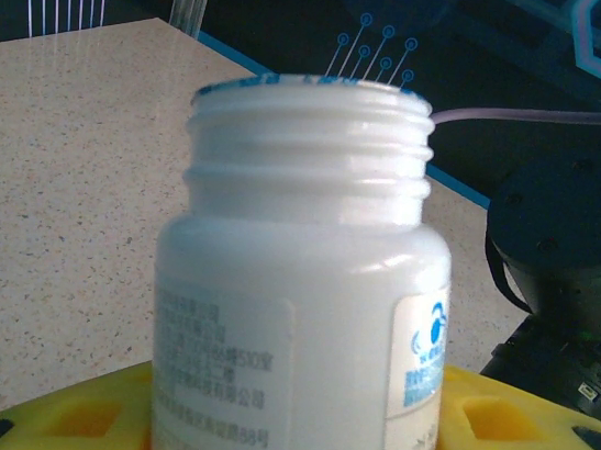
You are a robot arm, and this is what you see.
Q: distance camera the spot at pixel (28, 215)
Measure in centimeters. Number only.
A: 30.1
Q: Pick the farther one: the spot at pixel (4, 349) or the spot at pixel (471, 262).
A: spot at pixel (471, 262)
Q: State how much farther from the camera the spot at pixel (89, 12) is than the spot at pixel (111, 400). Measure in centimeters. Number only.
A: 46.8
